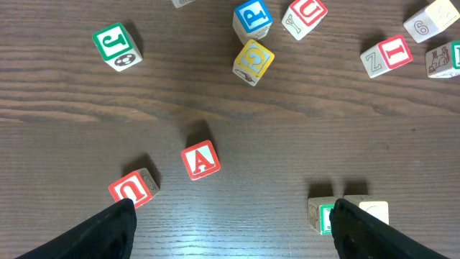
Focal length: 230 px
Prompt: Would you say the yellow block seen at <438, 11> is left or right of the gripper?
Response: That's right.

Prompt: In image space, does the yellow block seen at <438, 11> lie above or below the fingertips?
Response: The yellow block seen at <438, 11> appears above the fingertips in the image.

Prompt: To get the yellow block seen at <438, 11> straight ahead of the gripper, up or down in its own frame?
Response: In the gripper's frame, pointing straight at the yellow block seen at <438, 11> requires the gripper to move up.

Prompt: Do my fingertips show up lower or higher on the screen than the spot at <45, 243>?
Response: The fingertips are higher in the image.

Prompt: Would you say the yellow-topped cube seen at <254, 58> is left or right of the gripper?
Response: That's right.

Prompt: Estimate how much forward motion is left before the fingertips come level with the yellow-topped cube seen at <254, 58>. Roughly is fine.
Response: Roughly 16 centimetres.

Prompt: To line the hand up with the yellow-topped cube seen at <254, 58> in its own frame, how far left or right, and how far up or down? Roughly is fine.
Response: Move the gripper 2 centimetres right and 3 centimetres up.

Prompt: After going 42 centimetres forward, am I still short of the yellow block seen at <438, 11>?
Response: no

